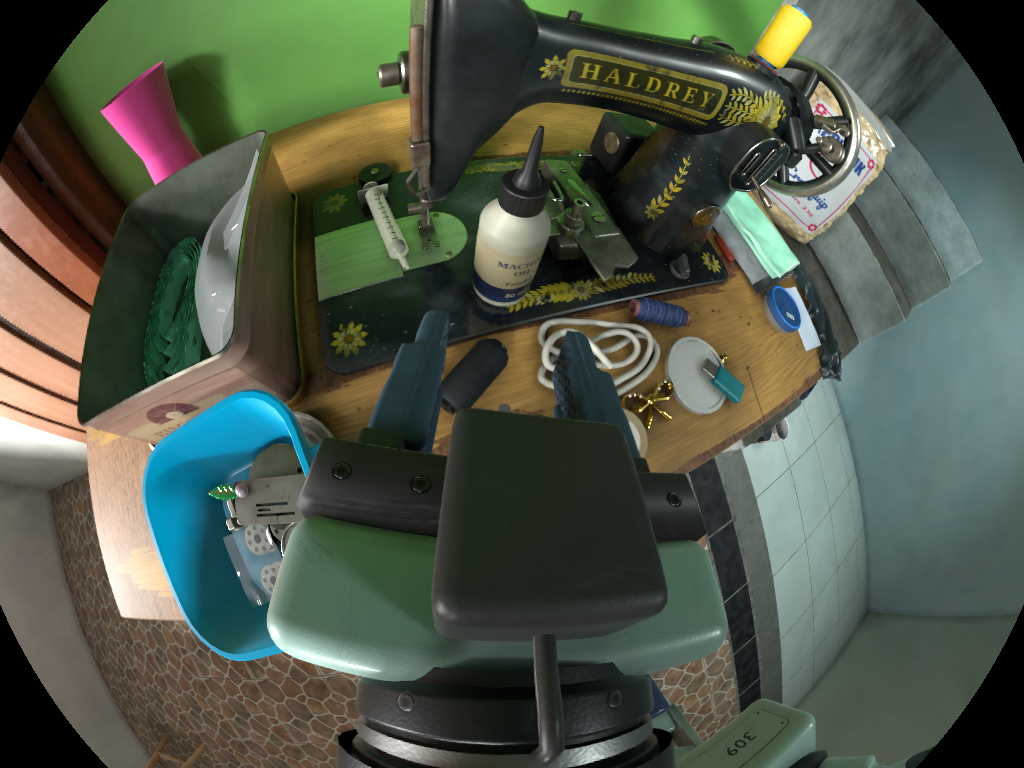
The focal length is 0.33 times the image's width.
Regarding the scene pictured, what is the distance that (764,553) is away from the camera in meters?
0.99

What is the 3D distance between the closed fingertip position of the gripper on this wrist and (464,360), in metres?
0.04

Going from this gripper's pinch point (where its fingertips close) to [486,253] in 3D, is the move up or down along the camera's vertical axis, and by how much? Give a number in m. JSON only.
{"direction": "up", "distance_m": 0.054}

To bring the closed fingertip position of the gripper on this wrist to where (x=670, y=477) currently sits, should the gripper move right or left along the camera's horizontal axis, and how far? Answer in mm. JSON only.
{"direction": "right", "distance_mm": 46}

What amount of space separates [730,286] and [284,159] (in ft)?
1.63

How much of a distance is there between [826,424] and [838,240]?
3.654 ft

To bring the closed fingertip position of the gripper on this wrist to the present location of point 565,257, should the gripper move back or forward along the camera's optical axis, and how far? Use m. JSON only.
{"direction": "forward", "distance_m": 0.081}

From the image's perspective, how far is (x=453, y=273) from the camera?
0.23m

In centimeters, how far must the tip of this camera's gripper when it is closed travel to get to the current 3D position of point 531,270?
6.1

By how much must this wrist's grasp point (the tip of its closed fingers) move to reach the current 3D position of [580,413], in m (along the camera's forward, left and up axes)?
(-0.046, -0.027, -0.028)

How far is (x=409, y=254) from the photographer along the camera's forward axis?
0.741 ft

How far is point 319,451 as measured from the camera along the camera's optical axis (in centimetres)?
6.6

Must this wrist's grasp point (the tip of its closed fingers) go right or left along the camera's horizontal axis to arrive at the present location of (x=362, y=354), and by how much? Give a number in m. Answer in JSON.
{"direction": "left", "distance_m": 0.092}

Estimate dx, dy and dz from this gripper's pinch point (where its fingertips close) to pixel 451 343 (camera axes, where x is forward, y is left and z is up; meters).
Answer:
(0.056, 0.035, 0.008)

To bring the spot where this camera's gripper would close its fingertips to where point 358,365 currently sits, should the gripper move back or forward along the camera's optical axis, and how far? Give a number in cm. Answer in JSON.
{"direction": "forward", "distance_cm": 4.0}

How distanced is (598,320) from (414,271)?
13.7cm

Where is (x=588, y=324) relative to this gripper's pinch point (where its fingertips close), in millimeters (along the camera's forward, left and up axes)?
(79, -59, 25)

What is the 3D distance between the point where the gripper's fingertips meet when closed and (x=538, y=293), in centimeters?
9.2

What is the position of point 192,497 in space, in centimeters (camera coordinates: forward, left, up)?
(13.1, 19.6, -7.0)

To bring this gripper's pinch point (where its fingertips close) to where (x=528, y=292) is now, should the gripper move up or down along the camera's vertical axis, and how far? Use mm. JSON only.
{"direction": "up", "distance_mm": 47}
